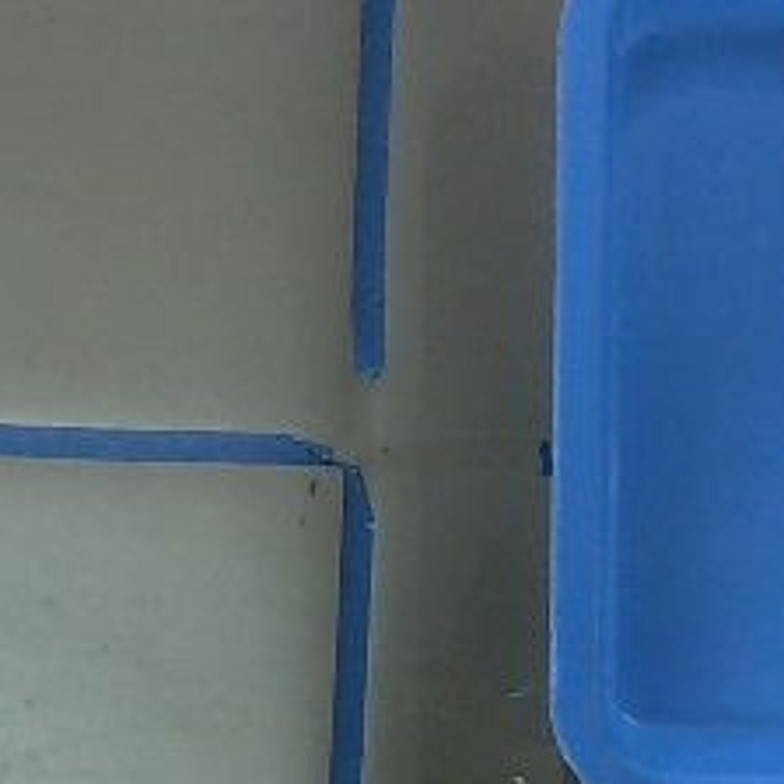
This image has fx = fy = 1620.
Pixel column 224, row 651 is 0.0 centimetres above the table.
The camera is 51.2 centimetres above the table.
